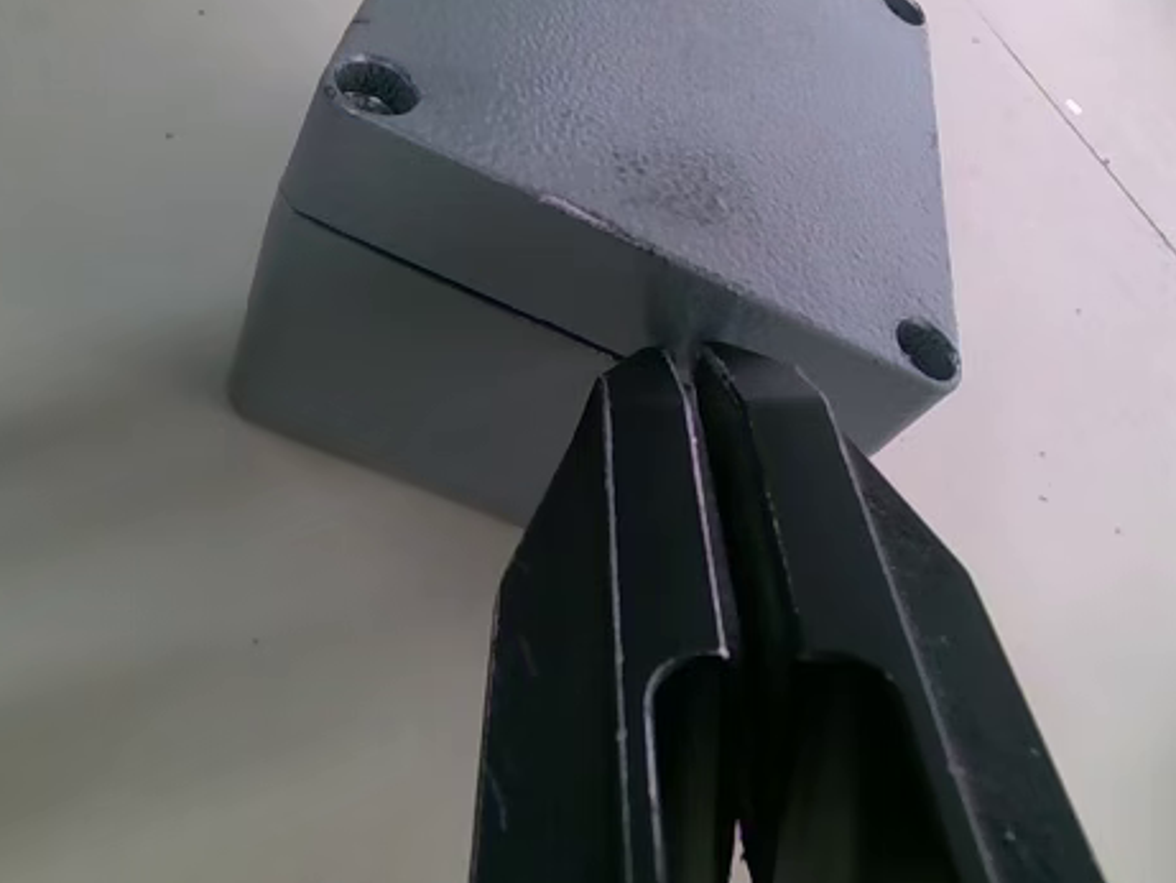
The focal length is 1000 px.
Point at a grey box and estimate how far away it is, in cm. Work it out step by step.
Pixel: (621, 118)
Edge pixels: (330, 66), (936, 399)
Size in the image = sqrt((936 - 330)^2 + (399 - 66)^2) = 691 px
Physical size ≈ 6.8 cm
Distance from the camera = focal length * physical size / size in the image = 1000 * 6.8 / 691 = 9.8 cm
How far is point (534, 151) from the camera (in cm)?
9.3
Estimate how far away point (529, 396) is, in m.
0.114
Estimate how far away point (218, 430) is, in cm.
12.7
